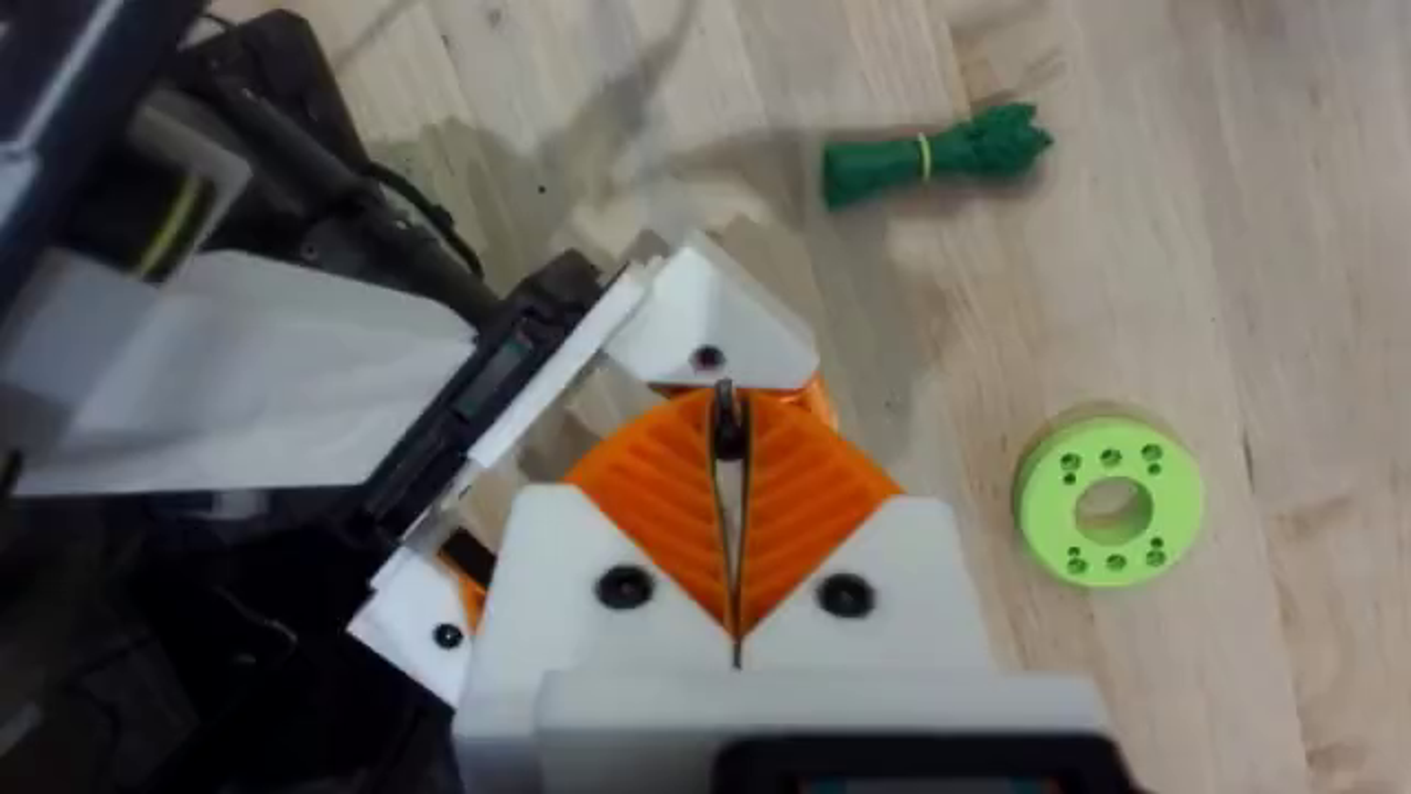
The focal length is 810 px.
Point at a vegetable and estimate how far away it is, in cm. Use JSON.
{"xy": [938, 153], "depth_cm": 36.3}
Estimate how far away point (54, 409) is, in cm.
14.5
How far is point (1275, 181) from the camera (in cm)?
37.7
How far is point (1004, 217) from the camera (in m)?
0.389
